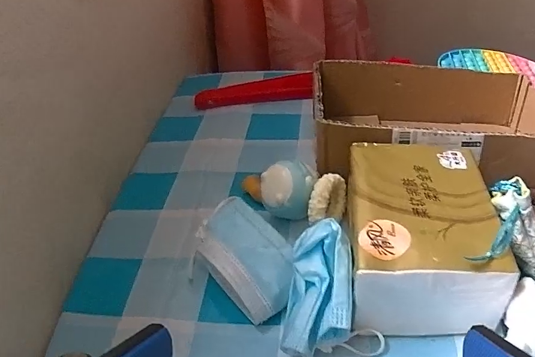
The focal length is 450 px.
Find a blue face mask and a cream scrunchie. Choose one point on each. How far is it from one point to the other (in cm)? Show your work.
Blue face mask: pixel (248, 257), depth ≈ 29.0 cm
Cream scrunchie: pixel (328, 197), depth ≈ 32.7 cm
Difference in the image plane ≈ 6.7 cm
Depth difference = 32.7 - 29.0 = 3.7 cm
Total distance = sqrt(difference in the image plane^2 + depth difference^2) = sqrt(6.7^2 + 3.7^2) = 7.7 cm
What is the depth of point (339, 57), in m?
0.742
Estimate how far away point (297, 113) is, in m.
0.496
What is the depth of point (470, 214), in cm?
26.9
